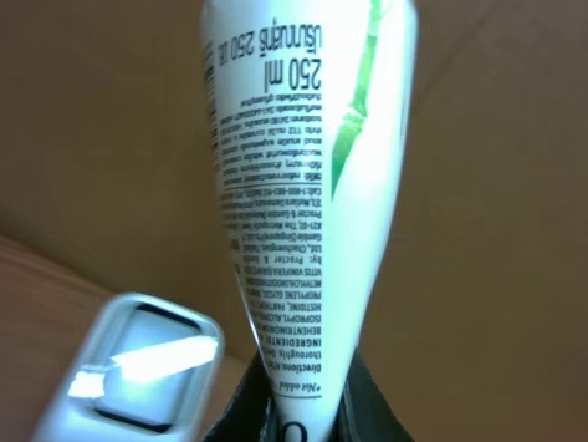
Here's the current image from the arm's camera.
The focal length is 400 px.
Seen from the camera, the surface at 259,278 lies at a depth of 3 in.
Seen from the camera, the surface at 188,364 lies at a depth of 12 in.
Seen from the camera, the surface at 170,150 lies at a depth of 13 in.
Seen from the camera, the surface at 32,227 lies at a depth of 16 in.
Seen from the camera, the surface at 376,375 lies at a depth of 16 in.
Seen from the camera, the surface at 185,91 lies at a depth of 12 in.
